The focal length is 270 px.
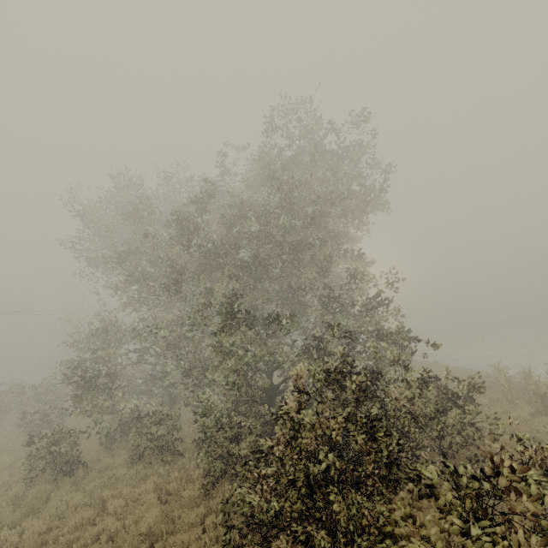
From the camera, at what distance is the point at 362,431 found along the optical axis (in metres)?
4.73

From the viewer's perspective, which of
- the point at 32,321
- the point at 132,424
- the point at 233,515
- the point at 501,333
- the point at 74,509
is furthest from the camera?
the point at 32,321

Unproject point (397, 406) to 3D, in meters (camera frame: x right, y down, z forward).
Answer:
(3.23, 3.45, 7.15)

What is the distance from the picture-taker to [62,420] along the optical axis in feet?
60.0

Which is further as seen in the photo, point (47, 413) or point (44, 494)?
point (47, 413)

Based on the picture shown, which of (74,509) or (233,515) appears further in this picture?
(74,509)

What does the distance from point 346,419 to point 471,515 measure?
2.43 metres

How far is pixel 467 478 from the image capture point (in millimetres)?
4348

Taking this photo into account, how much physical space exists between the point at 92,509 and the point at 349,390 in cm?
959

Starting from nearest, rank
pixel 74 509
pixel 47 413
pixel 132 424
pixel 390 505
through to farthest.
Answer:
pixel 390 505 < pixel 74 509 < pixel 132 424 < pixel 47 413

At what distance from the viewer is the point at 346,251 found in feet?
40.4

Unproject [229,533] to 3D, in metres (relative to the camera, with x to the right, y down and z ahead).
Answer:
(-1.04, 6.13, 6.49)

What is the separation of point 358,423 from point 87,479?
13.2 metres

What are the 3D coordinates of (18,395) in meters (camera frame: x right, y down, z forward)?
(-20.04, 9.50, 21.48)

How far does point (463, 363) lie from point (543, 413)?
1610cm

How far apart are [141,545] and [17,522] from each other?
17.8 ft

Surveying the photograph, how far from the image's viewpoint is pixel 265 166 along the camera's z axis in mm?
13969

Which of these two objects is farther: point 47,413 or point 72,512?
point 47,413

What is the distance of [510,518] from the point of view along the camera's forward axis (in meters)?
3.39
